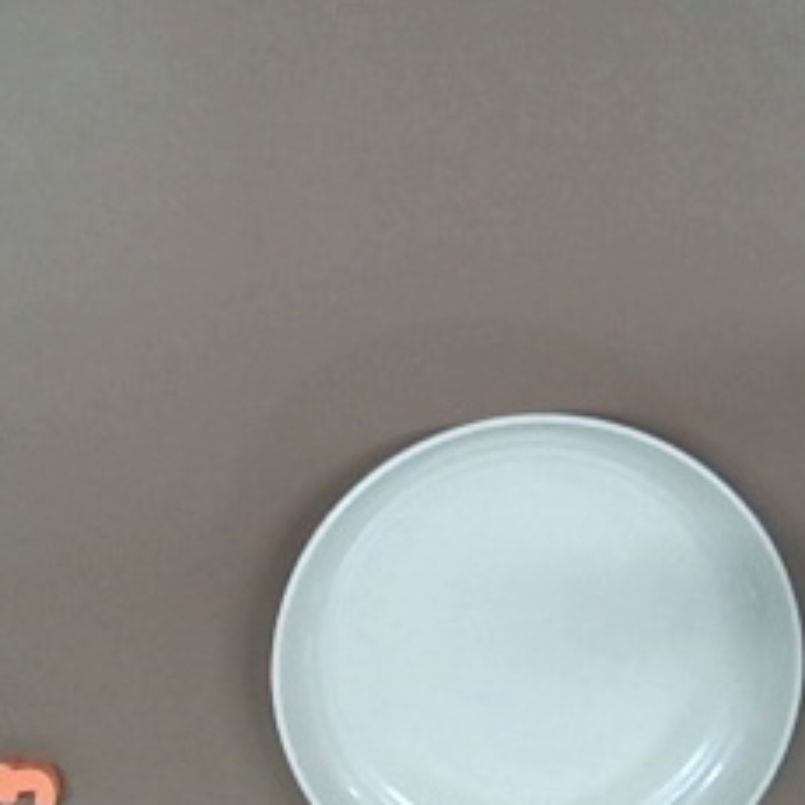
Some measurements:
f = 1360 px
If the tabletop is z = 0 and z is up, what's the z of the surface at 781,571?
Approx. 0.021 m.

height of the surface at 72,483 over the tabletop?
Approx. 0.000 m.

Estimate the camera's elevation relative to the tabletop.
Approx. 0.502 m.

